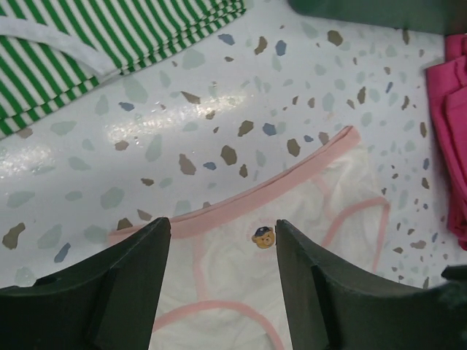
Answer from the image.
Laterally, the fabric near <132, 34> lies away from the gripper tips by 71 mm left.
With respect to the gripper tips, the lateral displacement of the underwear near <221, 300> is 8 mm left.
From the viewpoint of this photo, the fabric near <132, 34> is 213 mm away.
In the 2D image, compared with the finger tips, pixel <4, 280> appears lower.
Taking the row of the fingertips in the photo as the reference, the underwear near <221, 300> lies below it.
